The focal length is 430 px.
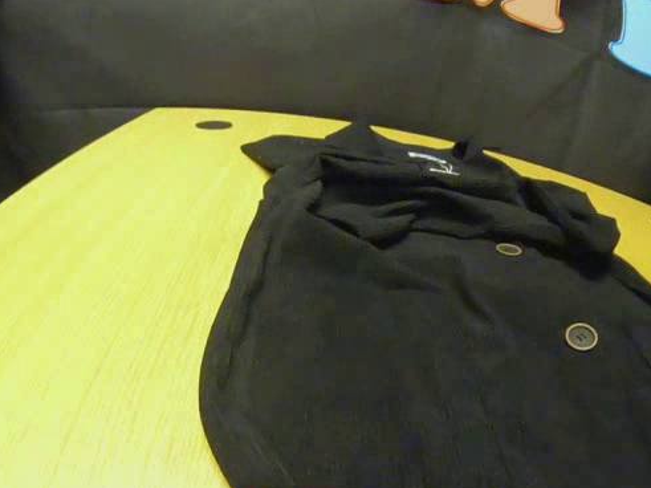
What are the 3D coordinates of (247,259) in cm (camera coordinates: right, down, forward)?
(-4.6, 1.0, 24.3)

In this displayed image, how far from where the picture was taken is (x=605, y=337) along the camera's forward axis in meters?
0.227

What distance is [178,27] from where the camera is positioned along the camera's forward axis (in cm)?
64.5

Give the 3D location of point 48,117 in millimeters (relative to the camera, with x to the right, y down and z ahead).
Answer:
(-542, -331, 689)

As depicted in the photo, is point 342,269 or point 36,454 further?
point 342,269

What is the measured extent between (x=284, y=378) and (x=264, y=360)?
0.015 metres

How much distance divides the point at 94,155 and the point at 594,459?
0.534m

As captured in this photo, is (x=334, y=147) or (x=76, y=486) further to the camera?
(x=334, y=147)

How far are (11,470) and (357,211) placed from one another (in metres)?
0.278

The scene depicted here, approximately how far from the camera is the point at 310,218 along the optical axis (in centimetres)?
26.9

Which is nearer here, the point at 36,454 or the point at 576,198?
the point at 36,454

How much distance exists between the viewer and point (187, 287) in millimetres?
224

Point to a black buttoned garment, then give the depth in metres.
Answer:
(451, 379), 0.183 metres

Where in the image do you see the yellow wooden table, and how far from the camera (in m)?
(41, 379), 0.147 m

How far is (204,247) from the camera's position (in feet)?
0.871

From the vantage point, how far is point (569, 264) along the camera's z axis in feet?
1.032

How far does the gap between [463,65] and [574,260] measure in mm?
556

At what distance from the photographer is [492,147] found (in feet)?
2.593

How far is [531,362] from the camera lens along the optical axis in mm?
201
